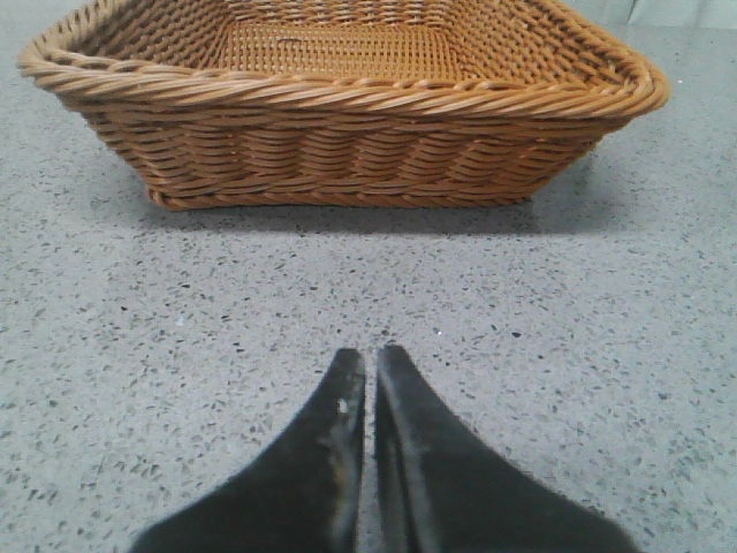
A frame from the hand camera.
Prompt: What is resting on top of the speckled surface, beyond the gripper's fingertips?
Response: A woven wicker basket

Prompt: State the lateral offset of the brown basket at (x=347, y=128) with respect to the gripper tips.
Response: left 0.006 metres

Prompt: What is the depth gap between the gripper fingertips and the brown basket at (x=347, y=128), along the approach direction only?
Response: 0.107 metres

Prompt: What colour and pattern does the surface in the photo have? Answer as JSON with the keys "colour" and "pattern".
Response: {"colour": "grey", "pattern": "speckled"}

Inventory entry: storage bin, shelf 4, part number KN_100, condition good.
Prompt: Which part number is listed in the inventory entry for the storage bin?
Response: The part number listed for the storage bin is KN_100.

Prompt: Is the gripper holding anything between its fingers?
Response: No, the gripper isn't holding anything.

